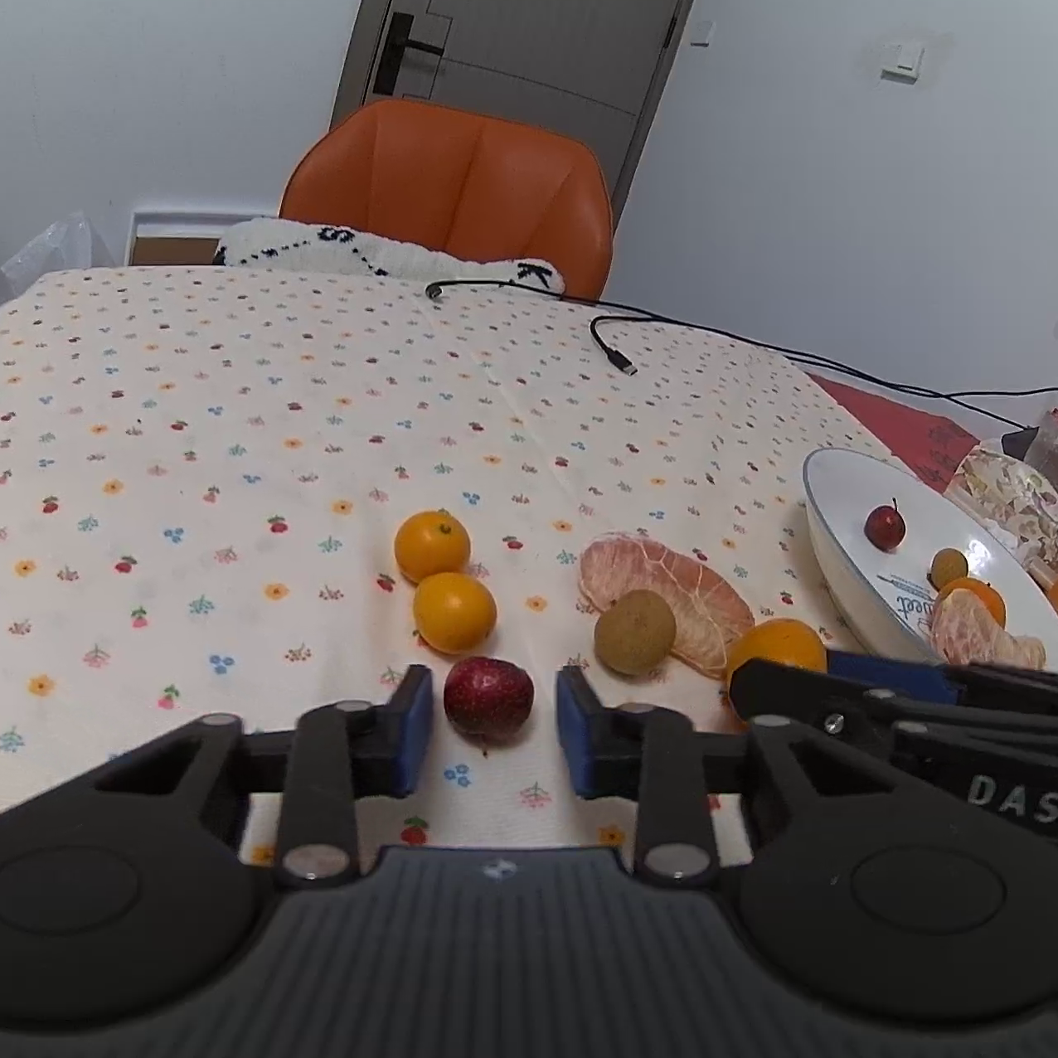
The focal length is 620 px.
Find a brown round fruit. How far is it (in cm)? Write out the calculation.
Location: (634, 631)
Edge pixels: (605, 667), (666, 602)
Apparent size = sqrt((666 - 605)^2 + (667 - 602)^2) = 89 px
Real size ≈ 2.9 cm
Distance from the camera = focal length * real size / apparent size = 620 * 2.9 / 89 = 20.2 cm
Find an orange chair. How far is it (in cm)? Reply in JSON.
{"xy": [454, 179], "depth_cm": 81.4}
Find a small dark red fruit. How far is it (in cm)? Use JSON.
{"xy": [487, 695], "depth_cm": 15.0}
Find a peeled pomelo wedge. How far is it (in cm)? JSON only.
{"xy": [670, 594], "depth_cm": 21.5}
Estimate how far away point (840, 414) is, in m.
0.519
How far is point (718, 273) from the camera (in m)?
1.332
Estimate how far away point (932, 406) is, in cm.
83.4
